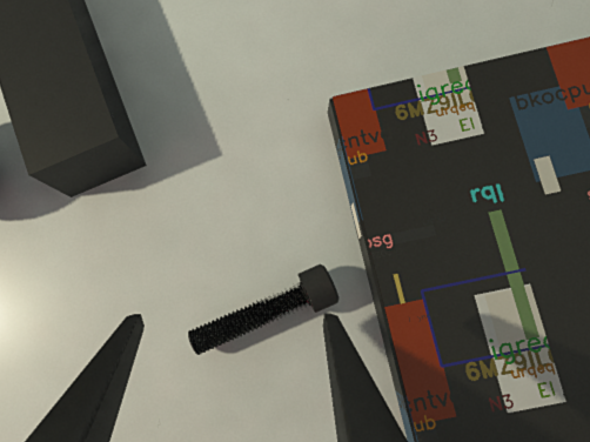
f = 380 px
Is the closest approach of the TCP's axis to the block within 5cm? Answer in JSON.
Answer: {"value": false}
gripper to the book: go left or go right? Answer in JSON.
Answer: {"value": "right"}
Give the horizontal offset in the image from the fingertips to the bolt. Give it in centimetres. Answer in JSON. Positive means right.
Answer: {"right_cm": 0.5}
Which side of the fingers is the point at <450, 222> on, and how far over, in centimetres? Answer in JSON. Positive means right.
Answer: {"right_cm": 7.3}
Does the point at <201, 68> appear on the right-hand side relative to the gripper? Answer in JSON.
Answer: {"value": false}
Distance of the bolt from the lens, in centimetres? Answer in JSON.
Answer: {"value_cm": 13.3}
